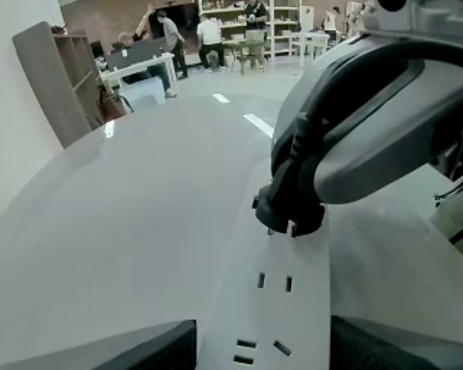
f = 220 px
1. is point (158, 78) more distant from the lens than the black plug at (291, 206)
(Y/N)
Y
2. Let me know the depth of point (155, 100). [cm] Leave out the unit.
350.9
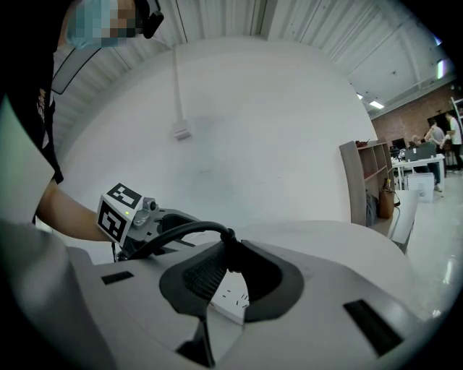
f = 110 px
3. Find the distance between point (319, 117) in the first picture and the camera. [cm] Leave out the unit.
7.4
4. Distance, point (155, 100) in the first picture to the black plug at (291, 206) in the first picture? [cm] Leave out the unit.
392.3
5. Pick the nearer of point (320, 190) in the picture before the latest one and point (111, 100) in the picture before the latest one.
point (320, 190) in the picture before the latest one
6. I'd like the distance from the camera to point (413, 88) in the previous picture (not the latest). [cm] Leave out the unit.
6.2
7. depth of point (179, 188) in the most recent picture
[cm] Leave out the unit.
56.4
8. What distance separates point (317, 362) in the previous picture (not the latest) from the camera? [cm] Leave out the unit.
7.3
